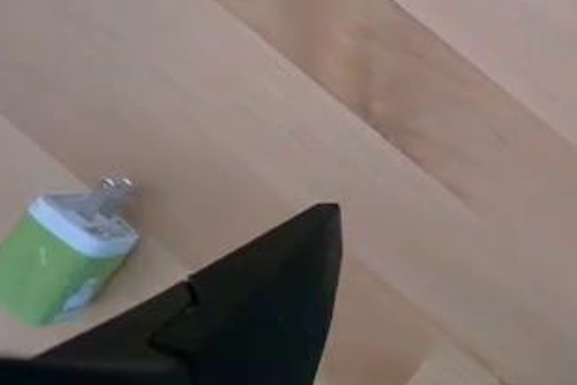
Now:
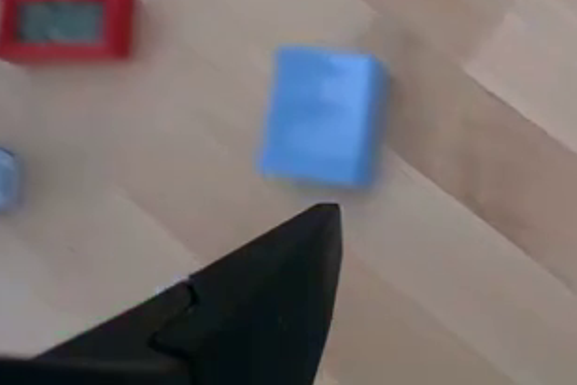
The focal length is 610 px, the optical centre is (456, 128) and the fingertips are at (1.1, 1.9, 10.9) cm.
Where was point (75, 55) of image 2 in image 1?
out of view
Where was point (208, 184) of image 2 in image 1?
[73, 86]
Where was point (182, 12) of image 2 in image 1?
out of view
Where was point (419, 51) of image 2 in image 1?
out of view
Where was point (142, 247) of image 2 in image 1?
out of view
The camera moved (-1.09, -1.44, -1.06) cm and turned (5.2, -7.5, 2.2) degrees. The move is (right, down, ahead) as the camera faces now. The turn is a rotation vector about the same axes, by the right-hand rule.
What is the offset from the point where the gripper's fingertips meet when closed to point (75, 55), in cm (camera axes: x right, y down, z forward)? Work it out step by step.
In image 1: out of view, so can't triangulate
Depth by eye ≈ 28.8 cm
Right of the camera ≈ -18.2 cm
Down from the camera ≈ -3.5 cm
From the fingertips = (right, down, depth) - fingertips = (-18.2, -3.5, 28.8) - (1.1, 1.9, 10.9) = (-19.3, -5.4, 17.9) cm
If I closed now, would that point be between the fingertips? no
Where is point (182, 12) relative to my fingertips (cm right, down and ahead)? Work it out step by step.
In image 1: out of view, so can't triangulate
Depth by eye ≈ 29.8 cm
Right of the camera = (x - centre x) × depth / focal length = (182 - 456) × 29.8 / 610 = -13.4 cm
Down from the camera = (y - centre y) × depth / focal length = (12 - 128) × 29.8 / 610 = -5.7 cm
From the fingertips = (right, down, depth) - fingertips = (-13.4, -5.7, 29.8) - (1.1, 1.9, 10.9) = (-14.5, -7.6, 18.9) cm
If I closed now, would that point be between the fingertips? no
